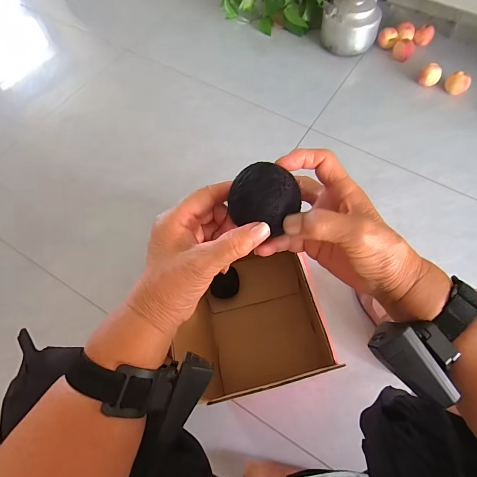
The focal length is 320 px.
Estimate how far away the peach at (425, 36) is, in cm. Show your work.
Edges: (424, 24), (424, 46)
Actual size ≈ 8.1 cm
Size in the image = 46 - 24 = 22 px
Distance from the camera = focal length · actual size / size in the image = 320 · 8.1 / 22 = 117.8 cm
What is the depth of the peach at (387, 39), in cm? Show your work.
Edges: (388, 27), (387, 49)
Actual size ≈ 8.5 cm
Size in the image = √((388 - 387)² + (49 - 27)²) = 22 px
Distance from the camera = focal length · actual size / size in the image = 320 · 8.5 / 22 = 123.6 cm
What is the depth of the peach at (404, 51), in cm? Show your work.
Edges: (403, 38), (403, 62)
Actual size ≈ 8.6 cm
Size in the image = 62 - 38 = 24 px
Distance from the camera = focal length · actual size / size in the image = 320 · 8.6 / 24 = 114.7 cm
